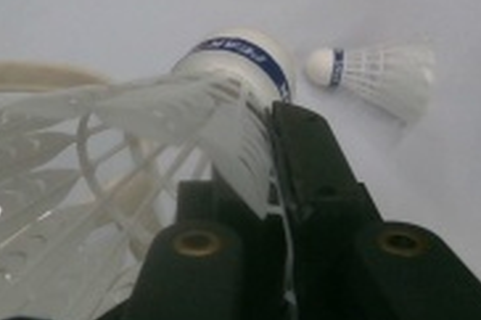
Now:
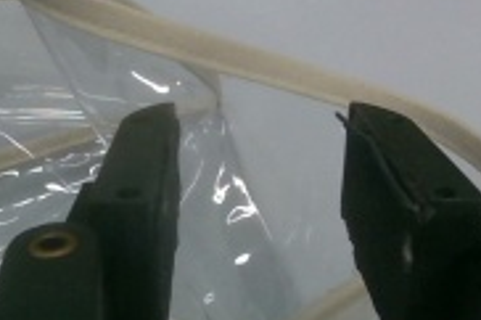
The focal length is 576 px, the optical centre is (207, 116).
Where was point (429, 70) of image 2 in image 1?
out of view
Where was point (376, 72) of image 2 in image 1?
[151, 14]
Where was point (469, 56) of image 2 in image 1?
out of view
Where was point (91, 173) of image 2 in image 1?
out of view
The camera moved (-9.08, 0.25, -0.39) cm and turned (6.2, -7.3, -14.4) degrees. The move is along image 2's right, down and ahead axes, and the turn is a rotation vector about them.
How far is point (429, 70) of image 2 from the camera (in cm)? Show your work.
Match in image 1: out of view, so can't triangulate
Depth ≈ 40.6 cm
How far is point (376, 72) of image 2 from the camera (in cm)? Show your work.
Match in image 1: (151, 14)
Lens distortion: small
Corrected for the turn = (151, 14) rotated by (-6.2, 7.3, 14.4) degrees = (243, 75)
Parallax in x = 243 - 376 = -133 px
Pixels from centre = 243 - 207 = 36 px
Depth = (focal length * move right - pixels from centre * move ahead) / parallax = (576 * (-9.08) - 36 * (-0.39)) / (-133) = (-5230.08 - (-14.04)) / (-133) = -5216.04 / (-133) = 39.2 cm
